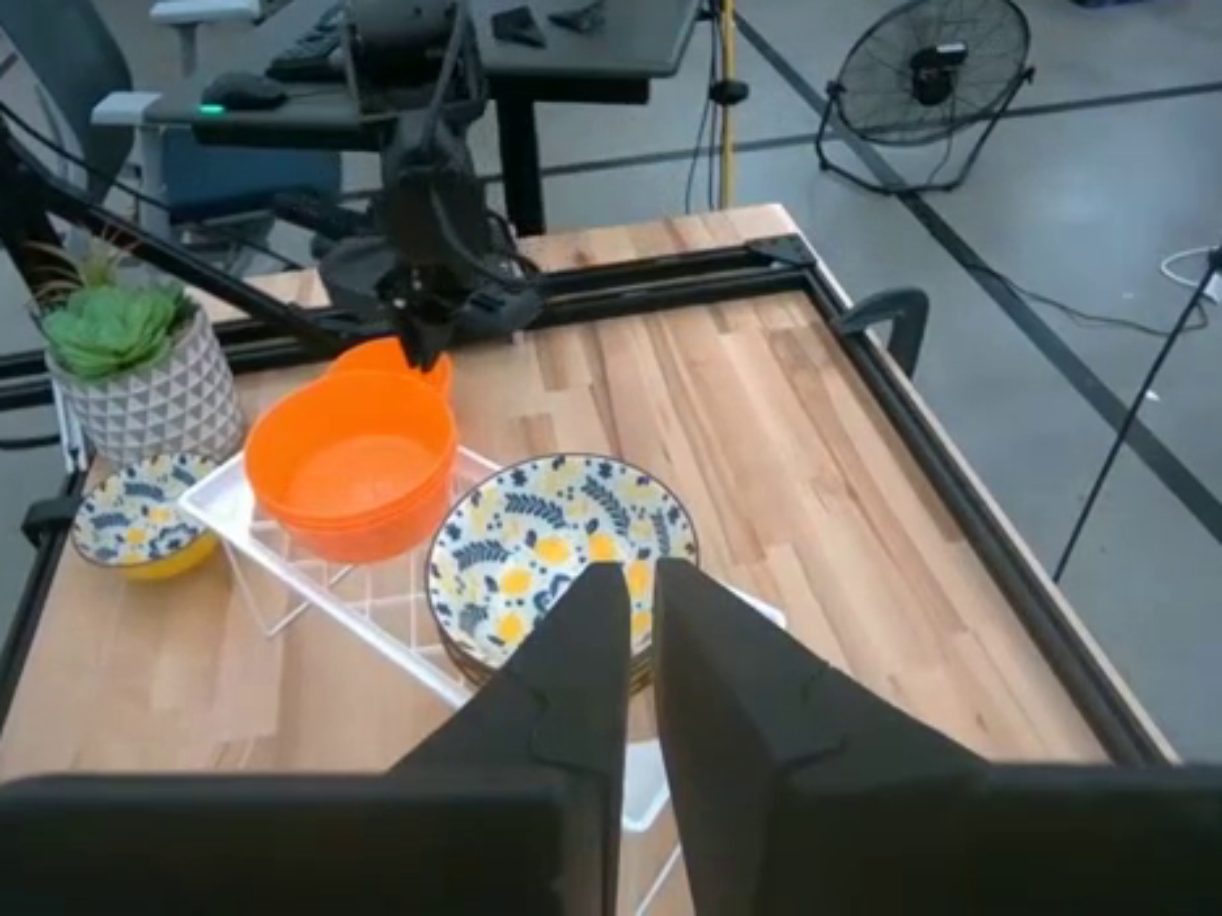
Question: Planning a pinch grasp on the plain orange mini bowl located at [349, 454]: how wide is it?
Answer: 11.4 centimetres

Question: Could you tell me the width of the potted green plant?
Answer: 12.6 centimetres

Question: Of the two, the plain orange mini bowl located at [349, 454] and the top patterned bowl located at [571, 511], which is closest to the camera?
Answer: the top patterned bowl

